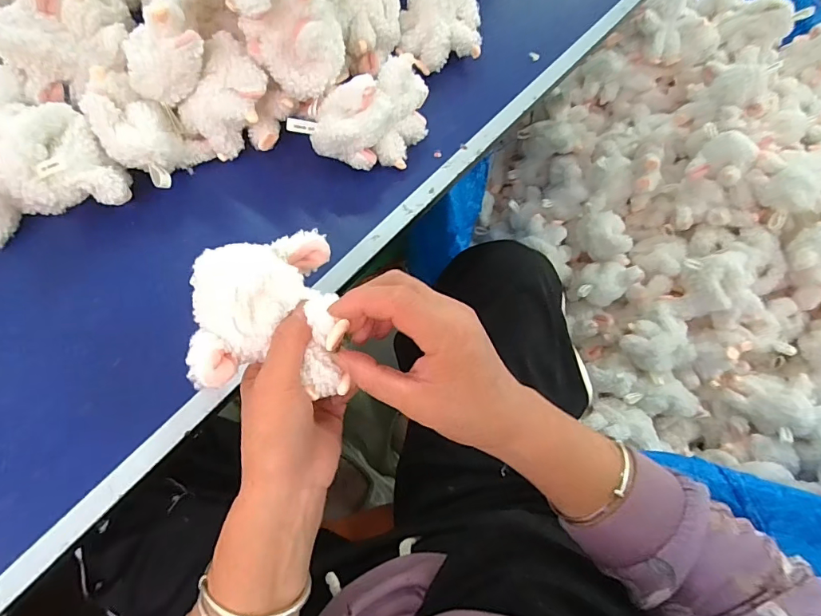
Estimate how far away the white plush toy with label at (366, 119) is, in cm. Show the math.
Endpoints: (286, 120), (426, 121)
Actual span ≈ 13.8 cm
Span in pixels = √((426 - 286)² + (121 - 120)²) = 140 px
Focal length ≈ 440 px
Distance from the camera = focal length × actual span / span in pixels = 440 × 13.8 / 140 = 43.4 cm
